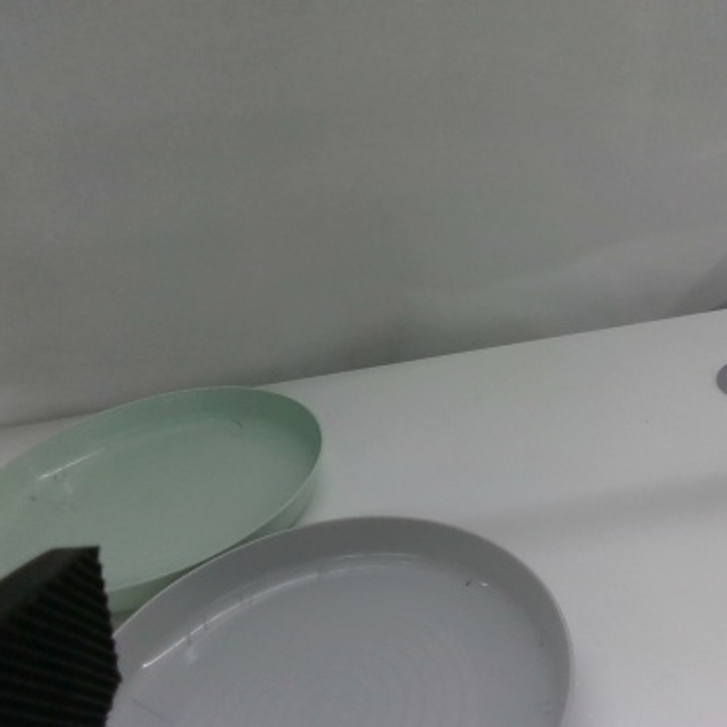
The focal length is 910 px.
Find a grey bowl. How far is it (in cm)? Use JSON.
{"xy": [336, 637], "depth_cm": 37.2}
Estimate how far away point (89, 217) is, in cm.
55.3
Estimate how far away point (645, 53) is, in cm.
57.0
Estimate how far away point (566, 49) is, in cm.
55.9
